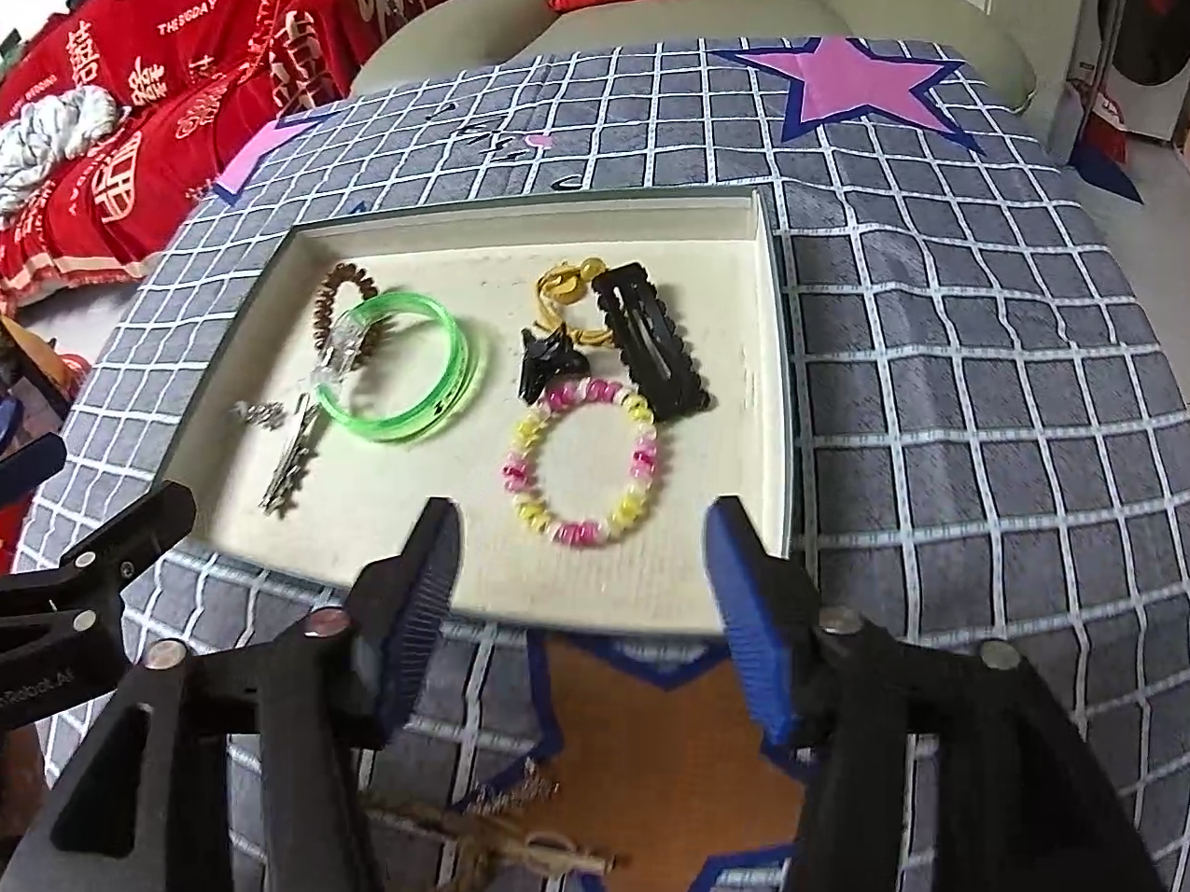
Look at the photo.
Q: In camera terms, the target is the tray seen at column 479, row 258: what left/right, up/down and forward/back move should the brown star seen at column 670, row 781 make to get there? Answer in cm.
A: left: 8.8, up: 20.0 and forward: 16.7
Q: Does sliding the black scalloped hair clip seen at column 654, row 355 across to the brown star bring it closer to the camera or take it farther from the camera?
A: closer
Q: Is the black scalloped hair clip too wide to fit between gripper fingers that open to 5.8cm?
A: No.
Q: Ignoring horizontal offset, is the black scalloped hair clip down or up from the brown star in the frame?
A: up
